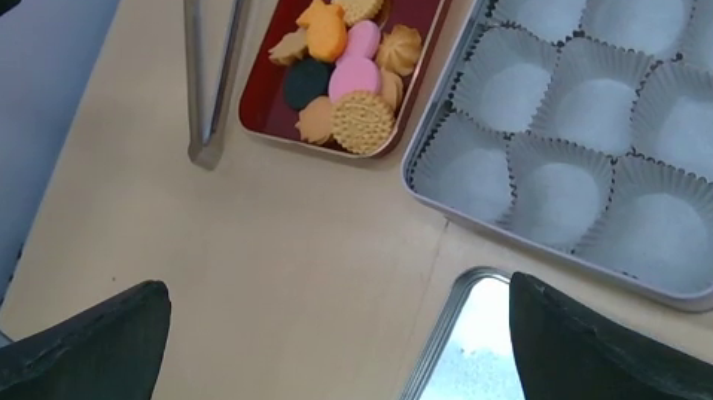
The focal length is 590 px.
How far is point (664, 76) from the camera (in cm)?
31.4
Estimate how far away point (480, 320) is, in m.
0.364
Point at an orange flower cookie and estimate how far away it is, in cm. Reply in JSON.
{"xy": [326, 34], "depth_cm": 45.7}
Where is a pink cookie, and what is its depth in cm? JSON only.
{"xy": [356, 75], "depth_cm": 43.0}
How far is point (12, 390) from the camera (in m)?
0.082
